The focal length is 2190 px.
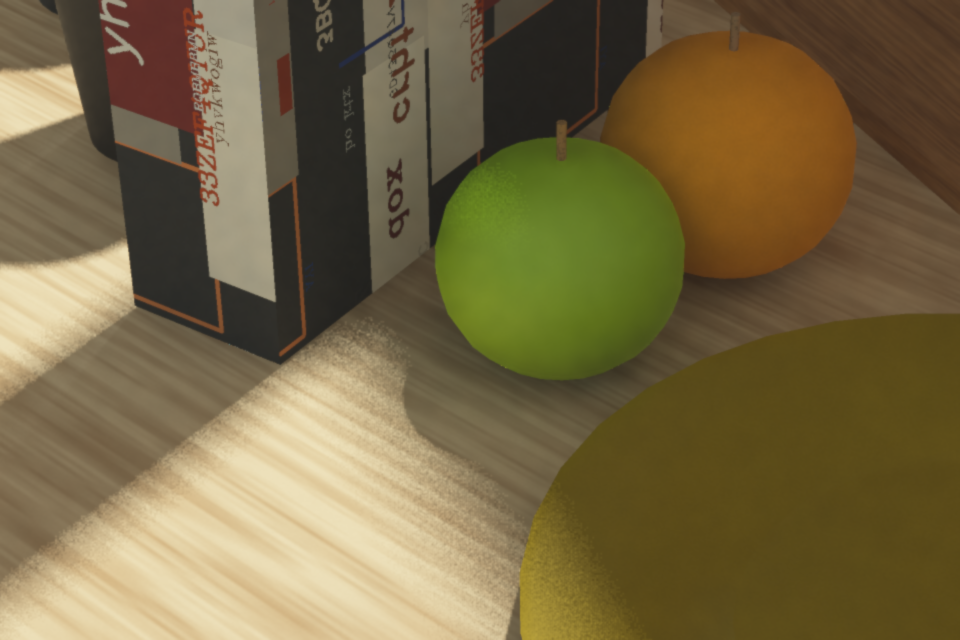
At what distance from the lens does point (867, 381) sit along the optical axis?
0.54m

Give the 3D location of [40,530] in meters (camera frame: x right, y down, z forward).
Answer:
(-0.104, 0.050, 0.515)

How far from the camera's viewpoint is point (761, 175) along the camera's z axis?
1.840ft

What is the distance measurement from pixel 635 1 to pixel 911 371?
0.18 m

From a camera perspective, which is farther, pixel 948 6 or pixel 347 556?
pixel 948 6

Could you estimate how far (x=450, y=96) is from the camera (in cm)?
59.8

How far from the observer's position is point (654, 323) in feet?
1.78

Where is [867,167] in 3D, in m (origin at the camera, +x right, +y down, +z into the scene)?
(0.115, -0.045, 0.651)

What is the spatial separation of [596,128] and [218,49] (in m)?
0.18

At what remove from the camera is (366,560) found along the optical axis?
1.658 ft

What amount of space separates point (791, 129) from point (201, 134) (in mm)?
151

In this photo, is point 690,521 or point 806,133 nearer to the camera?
point 690,521

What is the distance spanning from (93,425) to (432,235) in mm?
117

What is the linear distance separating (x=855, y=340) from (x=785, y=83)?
0.230 feet

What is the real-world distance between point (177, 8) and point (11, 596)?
0.14 meters

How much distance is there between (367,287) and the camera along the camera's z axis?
59.3cm

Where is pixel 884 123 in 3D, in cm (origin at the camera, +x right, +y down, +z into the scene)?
(12.1, -5.9, 65.6)

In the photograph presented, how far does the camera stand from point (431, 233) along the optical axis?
612 mm

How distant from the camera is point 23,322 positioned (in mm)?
587

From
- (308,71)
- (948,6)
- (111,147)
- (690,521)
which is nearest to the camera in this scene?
(690,521)

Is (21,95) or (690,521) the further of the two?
(21,95)

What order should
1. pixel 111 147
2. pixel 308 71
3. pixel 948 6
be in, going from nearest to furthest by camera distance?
1. pixel 308 71
2. pixel 111 147
3. pixel 948 6

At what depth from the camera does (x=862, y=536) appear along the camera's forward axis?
505 mm
